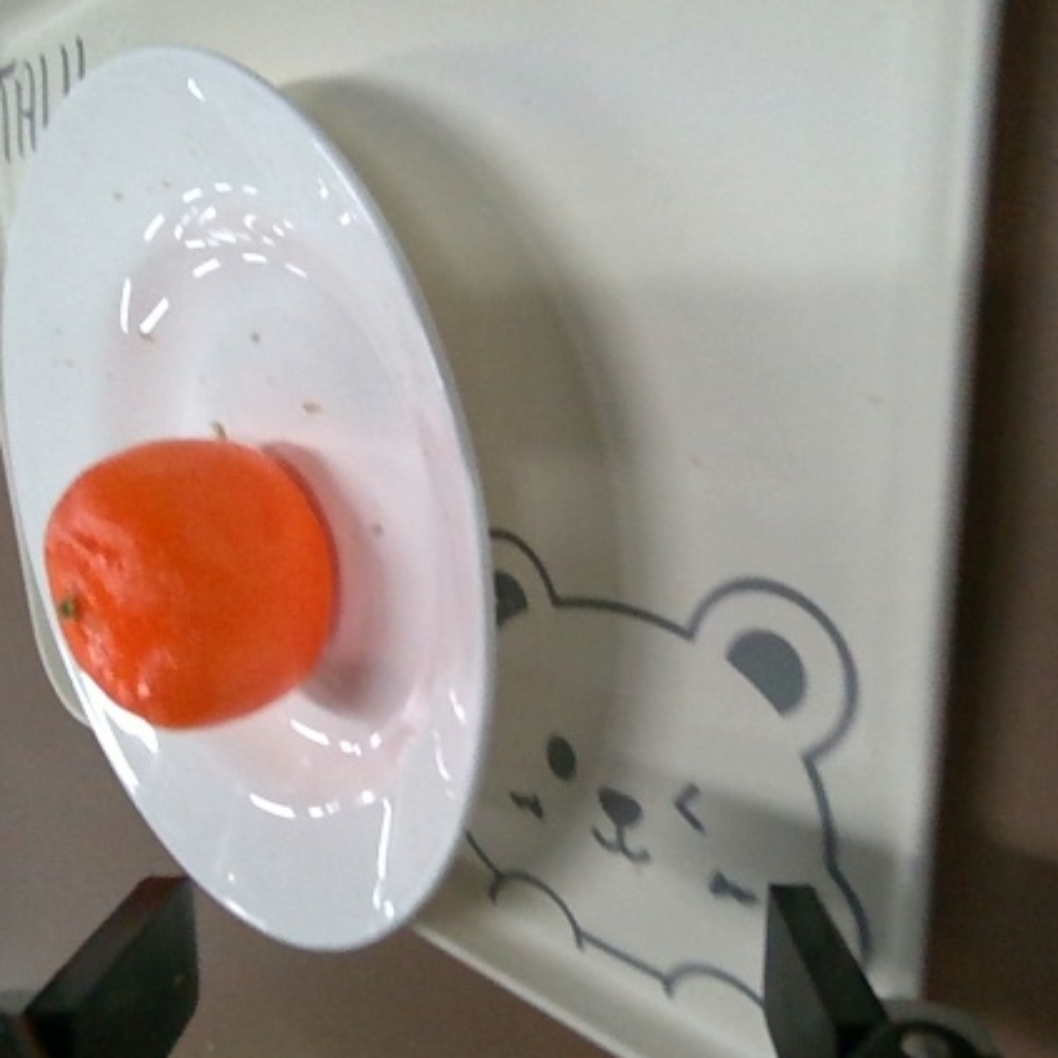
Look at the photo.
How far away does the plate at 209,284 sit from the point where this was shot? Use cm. 25.2 centimetres
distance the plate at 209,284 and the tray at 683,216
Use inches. 5.4 inches
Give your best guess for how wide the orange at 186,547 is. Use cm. 6.6 centimetres
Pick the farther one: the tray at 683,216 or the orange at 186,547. the orange
